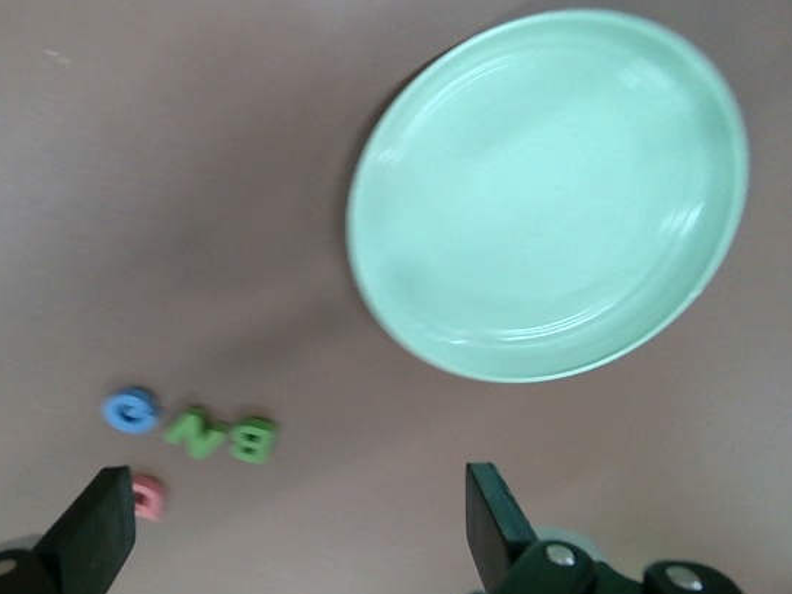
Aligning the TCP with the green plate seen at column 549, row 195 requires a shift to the right.
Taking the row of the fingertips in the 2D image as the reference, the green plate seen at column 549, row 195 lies above it.
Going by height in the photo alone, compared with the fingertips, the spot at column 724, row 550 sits lower.
